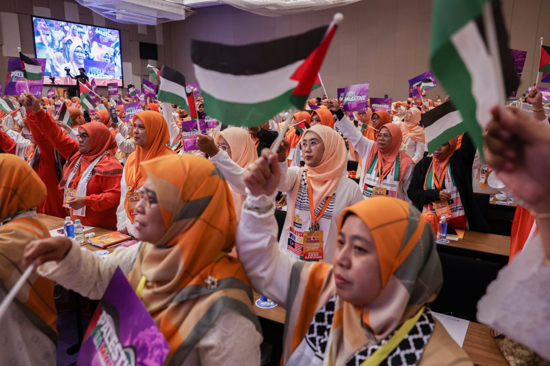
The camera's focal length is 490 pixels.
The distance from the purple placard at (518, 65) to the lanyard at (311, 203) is 1.6 metres.
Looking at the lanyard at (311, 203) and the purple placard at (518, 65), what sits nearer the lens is the lanyard.
